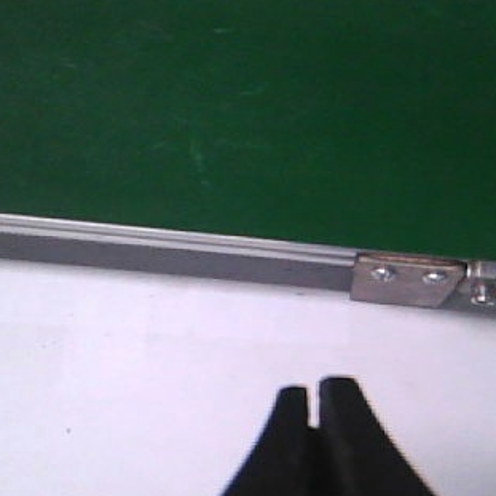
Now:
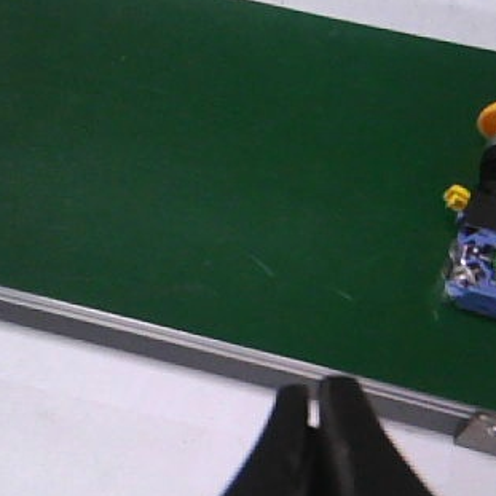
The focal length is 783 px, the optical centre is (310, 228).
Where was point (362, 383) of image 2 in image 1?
[218, 241]
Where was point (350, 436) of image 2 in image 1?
on the gripper
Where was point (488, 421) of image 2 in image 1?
[370, 263]
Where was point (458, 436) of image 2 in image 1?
[351, 290]
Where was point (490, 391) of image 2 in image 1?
[368, 228]
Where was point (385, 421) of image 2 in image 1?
[272, 289]
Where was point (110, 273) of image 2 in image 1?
out of view
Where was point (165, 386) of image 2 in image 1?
[12, 288]
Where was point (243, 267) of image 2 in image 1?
[57, 125]
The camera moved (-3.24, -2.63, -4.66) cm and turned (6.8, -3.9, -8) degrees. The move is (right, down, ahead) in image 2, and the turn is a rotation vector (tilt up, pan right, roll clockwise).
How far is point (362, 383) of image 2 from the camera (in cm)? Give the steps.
Same point in image 1: (218, 241)
Lens distortion: small
With the camera's turn undone = (218, 241) rotated by (-6.8, 3.9, 8) degrees = (264, 325)
Disparity in x = 264 - 362 = -98 px
Pixels from centre = 264 - 310 = -46 px
Depth = (focal length × move right - pixels from centre × move ahead) / disparity = (783 × (-3.24) - (-46) × (-4.66)) / (-98) = (-2536.92 - 214.36) / (-98) = -2751.28 / (-98) = 28.1 cm
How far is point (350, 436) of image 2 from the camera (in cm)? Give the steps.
Same point in image 1: it moves with the camera, so can't triangulate
Depth by eye ≈ 9.4 cm
